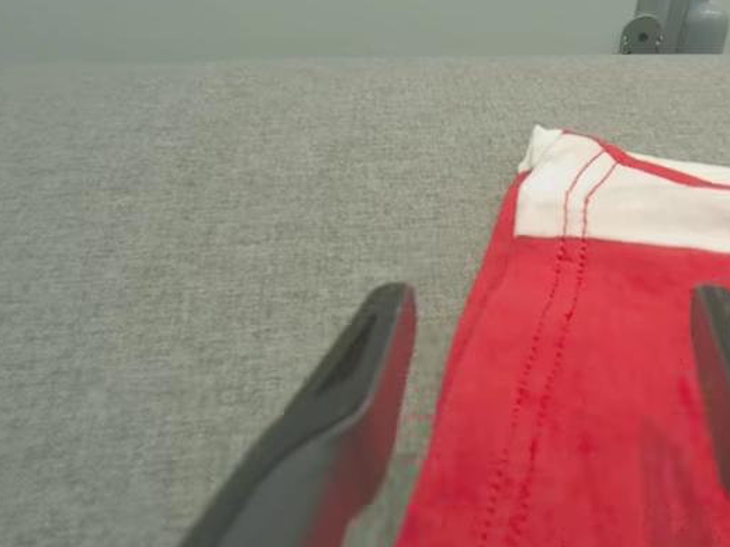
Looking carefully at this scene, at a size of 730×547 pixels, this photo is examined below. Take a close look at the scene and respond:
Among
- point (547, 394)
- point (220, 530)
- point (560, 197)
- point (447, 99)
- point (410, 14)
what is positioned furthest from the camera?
point (410, 14)

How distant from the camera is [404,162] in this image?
189 mm

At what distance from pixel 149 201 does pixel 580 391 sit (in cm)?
11.5

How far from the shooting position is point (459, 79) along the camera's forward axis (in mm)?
222

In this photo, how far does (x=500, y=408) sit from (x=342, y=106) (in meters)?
0.117

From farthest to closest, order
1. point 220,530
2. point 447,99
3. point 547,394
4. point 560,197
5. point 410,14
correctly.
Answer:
point 410,14
point 447,99
point 560,197
point 547,394
point 220,530

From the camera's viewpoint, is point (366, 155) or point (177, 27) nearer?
point (366, 155)

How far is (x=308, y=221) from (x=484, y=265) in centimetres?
4.5

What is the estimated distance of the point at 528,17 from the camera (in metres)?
0.526

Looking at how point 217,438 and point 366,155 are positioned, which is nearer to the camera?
point 217,438

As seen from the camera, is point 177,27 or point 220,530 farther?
point 177,27

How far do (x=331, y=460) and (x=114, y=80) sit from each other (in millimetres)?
182

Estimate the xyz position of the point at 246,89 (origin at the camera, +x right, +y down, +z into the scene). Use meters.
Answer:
(-0.034, -0.056, 0.222)

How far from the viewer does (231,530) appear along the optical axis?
0.073m

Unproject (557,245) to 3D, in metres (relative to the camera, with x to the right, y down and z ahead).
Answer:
(0.045, -0.007, 0.159)

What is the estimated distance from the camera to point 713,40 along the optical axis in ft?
1.707

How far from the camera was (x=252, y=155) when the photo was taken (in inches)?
7.70

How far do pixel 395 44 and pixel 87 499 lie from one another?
18.33 inches

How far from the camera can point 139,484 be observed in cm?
13.1

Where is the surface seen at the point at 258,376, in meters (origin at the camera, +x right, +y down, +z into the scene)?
(-0.020, 0.020, 0.144)

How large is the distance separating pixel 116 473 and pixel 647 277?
11.3 centimetres

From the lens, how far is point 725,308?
94mm

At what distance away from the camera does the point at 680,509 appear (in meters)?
0.111
